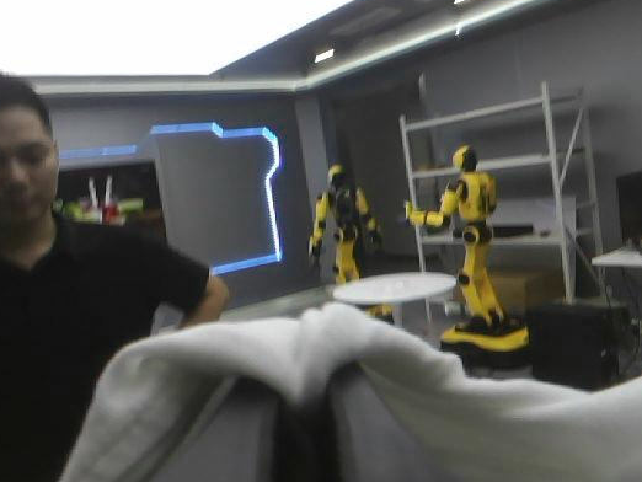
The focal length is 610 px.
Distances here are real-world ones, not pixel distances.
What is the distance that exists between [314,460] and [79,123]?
490.8cm

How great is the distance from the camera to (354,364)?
106 mm

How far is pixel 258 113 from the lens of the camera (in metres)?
5.47

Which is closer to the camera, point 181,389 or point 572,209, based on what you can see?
point 181,389

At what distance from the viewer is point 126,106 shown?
4756 mm

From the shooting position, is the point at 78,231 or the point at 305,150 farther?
the point at 305,150

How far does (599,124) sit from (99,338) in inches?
151.57

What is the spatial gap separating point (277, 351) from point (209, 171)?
17.126 feet

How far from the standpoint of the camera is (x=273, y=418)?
0.09 metres

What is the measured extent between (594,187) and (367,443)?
4.47 metres

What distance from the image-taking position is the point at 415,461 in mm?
78

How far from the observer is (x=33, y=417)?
0.98m

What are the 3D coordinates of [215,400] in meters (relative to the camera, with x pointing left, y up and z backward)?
(0.020, -0.030, -0.115)

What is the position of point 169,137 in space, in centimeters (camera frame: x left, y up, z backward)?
(125.9, 86.4, -499.0)

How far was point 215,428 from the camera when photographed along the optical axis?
85 mm

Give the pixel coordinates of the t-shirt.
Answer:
[528,455]

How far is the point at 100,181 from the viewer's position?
15.211 feet

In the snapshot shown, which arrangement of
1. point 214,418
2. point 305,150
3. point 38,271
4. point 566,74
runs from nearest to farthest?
1. point 214,418
2. point 38,271
3. point 566,74
4. point 305,150
